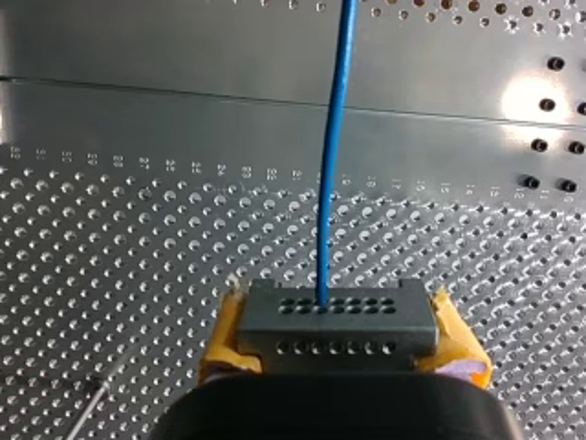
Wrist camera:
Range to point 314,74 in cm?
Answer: 41.7
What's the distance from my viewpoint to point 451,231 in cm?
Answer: 44.8
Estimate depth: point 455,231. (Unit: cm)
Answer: 44.6
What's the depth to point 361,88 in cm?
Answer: 41.8
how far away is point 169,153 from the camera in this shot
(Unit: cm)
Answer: 44.0
